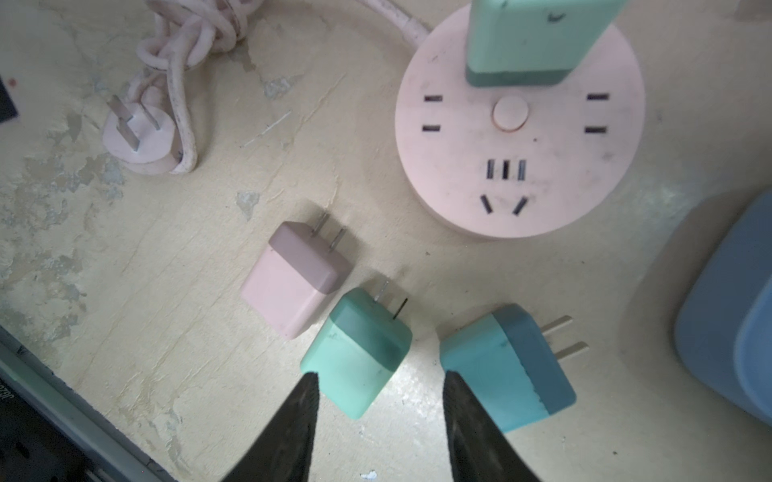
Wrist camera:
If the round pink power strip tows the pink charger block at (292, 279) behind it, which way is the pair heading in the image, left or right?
right
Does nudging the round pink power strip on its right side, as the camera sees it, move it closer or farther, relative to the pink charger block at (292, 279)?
closer
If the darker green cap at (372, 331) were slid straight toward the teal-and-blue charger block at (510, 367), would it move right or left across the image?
right
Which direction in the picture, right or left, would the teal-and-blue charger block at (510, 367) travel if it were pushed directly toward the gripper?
left
